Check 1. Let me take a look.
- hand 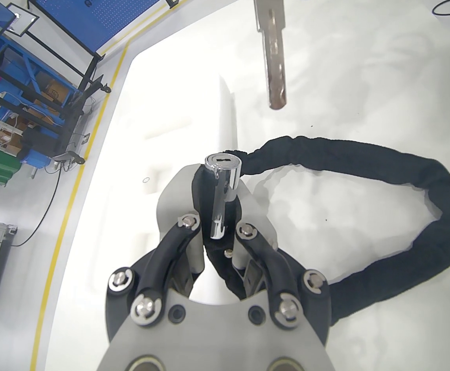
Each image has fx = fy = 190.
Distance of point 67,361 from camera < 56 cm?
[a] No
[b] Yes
[b] Yes
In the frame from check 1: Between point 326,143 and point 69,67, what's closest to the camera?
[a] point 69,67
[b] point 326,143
[b] point 326,143
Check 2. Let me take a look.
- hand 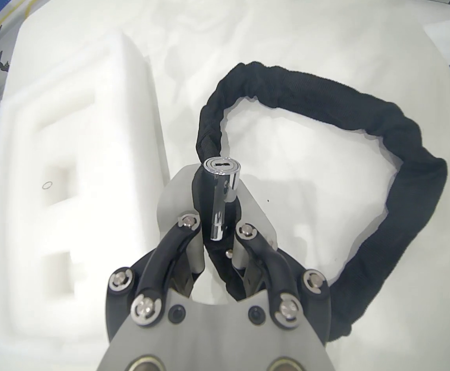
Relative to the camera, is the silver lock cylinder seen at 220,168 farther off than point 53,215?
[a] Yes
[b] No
[b] No
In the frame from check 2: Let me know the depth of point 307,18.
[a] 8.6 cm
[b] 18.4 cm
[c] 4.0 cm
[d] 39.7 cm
[b] 18.4 cm
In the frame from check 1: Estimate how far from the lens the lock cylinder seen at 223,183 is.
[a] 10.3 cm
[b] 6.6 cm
[a] 10.3 cm
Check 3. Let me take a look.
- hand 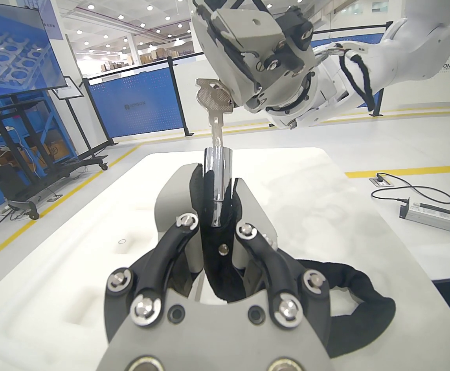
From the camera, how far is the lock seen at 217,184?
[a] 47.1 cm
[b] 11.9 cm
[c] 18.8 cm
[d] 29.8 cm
[b] 11.9 cm
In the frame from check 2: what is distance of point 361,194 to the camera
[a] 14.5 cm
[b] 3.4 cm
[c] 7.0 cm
[a] 14.5 cm
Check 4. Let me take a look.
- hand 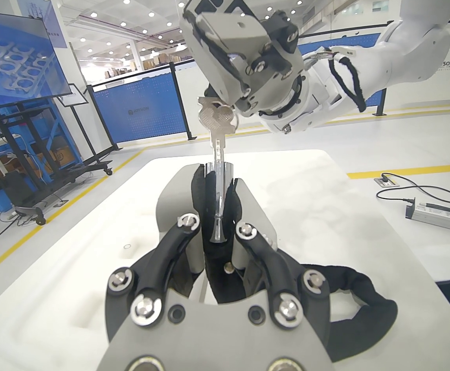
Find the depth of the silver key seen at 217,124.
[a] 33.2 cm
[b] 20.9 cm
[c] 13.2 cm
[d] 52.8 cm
[c] 13.2 cm
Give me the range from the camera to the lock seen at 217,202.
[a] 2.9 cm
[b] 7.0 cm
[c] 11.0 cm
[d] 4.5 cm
[c] 11.0 cm
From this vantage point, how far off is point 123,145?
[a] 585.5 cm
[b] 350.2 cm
[b] 350.2 cm
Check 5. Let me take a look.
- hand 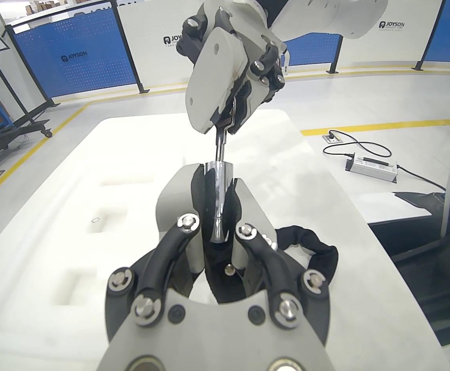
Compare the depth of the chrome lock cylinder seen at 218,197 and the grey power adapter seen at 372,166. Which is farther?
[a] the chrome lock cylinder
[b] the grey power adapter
[b] the grey power adapter
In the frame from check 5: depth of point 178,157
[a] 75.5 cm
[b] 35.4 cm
[b] 35.4 cm
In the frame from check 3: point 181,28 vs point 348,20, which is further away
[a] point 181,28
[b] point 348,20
[a] point 181,28
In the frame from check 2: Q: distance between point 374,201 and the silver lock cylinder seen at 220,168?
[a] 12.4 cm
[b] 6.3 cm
[a] 12.4 cm
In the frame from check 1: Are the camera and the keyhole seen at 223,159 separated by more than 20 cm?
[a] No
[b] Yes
[a] No
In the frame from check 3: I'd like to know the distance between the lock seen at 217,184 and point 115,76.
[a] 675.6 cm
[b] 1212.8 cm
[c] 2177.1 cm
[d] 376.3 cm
[d] 376.3 cm
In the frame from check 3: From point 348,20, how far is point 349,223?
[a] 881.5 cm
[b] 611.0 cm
[b] 611.0 cm
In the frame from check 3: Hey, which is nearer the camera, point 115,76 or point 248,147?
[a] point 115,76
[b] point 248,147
[b] point 248,147
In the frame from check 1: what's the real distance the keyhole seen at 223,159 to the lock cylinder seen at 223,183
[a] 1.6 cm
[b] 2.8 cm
[a] 1.6 cm
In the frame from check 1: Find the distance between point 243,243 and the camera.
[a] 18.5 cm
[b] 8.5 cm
[b] 8.5 cm
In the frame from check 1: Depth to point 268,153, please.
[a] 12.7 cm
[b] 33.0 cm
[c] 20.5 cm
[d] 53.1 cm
[c] 20.5 cm
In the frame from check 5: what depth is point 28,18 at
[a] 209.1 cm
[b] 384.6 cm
[a] 209.1 cm
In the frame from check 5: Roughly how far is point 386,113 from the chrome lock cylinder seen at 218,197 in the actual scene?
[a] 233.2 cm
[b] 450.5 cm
[a] 233.2 cm
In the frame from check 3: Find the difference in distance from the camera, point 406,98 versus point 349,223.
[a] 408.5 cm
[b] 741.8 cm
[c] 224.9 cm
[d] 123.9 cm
[c] 224.9 cm
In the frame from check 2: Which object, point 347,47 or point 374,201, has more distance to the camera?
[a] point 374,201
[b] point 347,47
[b] point 347,47
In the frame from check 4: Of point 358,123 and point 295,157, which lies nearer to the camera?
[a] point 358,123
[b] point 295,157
[b] point 295,157
